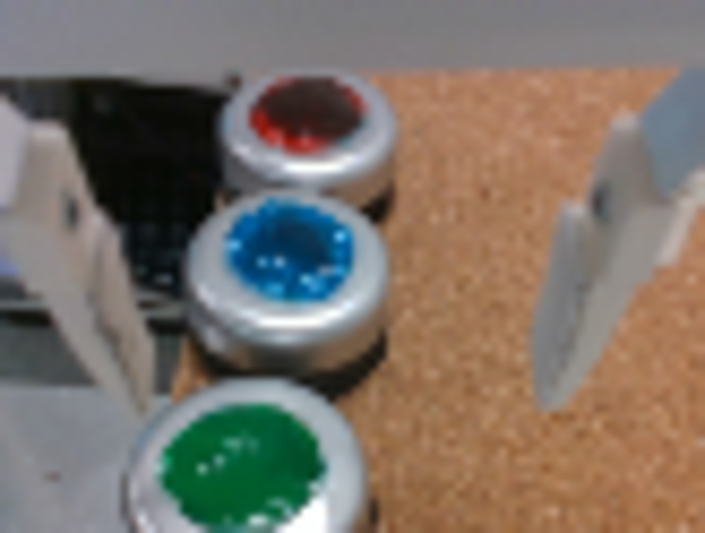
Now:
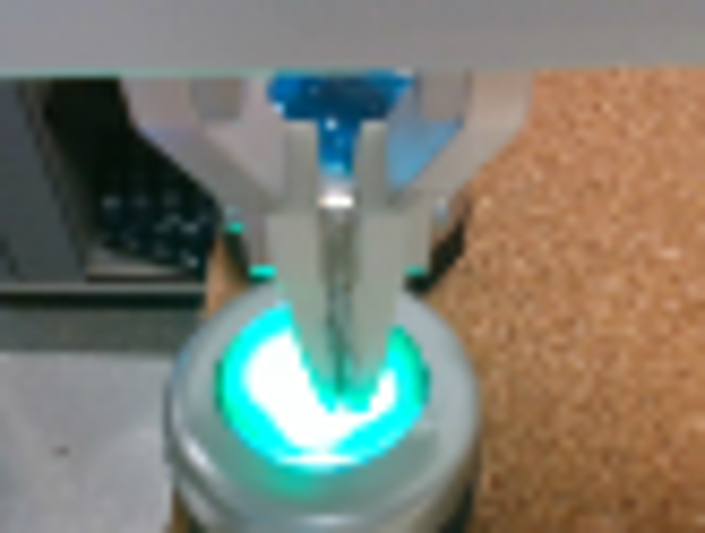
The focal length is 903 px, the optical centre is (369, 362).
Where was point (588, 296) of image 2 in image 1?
[481, 401]
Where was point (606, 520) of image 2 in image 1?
out of view
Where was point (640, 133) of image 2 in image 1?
[542, 263]
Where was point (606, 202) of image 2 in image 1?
[506, 321]
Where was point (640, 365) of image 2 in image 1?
[514, 460]
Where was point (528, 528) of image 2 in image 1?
out of view
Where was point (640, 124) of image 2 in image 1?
[543, 255]
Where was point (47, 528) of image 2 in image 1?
out of view
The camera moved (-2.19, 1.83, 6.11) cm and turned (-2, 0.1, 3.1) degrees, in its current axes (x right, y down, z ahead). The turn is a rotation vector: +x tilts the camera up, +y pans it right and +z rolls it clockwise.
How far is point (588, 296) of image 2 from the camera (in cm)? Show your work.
Match in image 1: (481, 401)
Lens distortion: small
Without the rotation = (481, 401) rotated by (2, -0.1, -3.1) degrees = (480, 363)
Disparity in x = 480 − 588 = -108 px
Pixels from centre = 480 − 369 = 111 px
Depth = (focal length × move right − pixels from centre × move ahead) / disparity = (903 × (-2.19) − 111 × 6.11) / (-108) = (-1977.57 − 678.21) / (-108) = -2655.78 / (-108) = 24.6 cm
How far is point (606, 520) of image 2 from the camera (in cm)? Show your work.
Match in image 1: out of view, so can't triangulate
Depth by eye ≈ 20.8 cm
